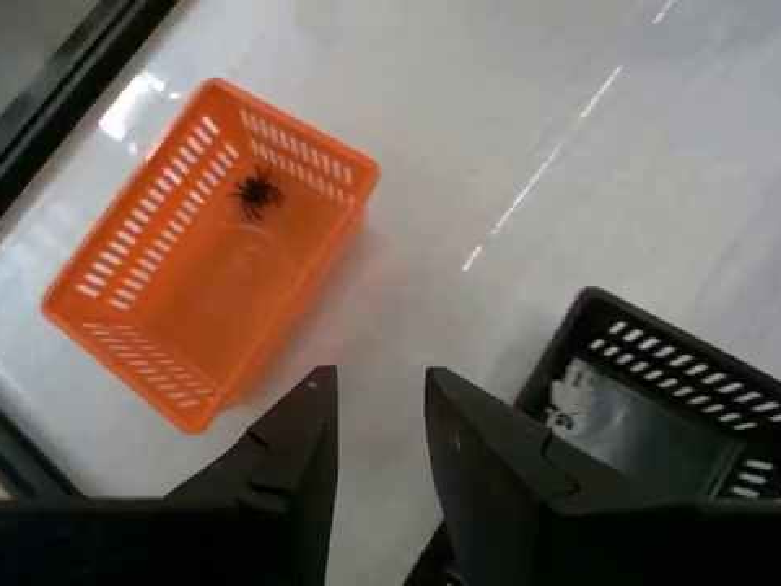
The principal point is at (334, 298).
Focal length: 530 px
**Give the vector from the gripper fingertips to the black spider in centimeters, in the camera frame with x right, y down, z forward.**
(-5.6, -8.1, 20.4)

